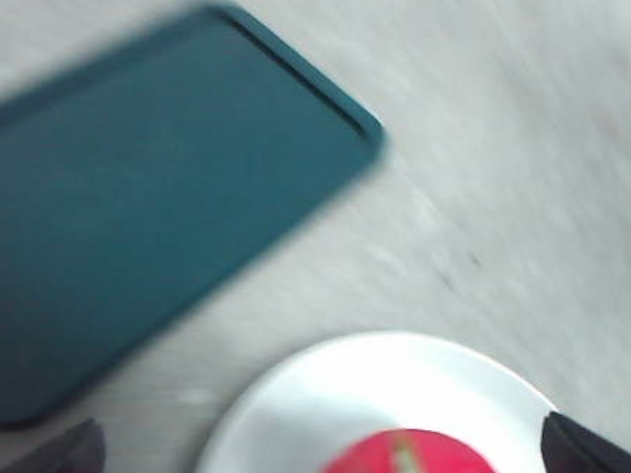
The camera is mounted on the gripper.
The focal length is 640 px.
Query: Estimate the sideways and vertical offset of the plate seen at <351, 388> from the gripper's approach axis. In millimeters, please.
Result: 11 mm to the right and 84 mm down
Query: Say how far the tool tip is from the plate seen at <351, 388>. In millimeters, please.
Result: Approximately 183 mm
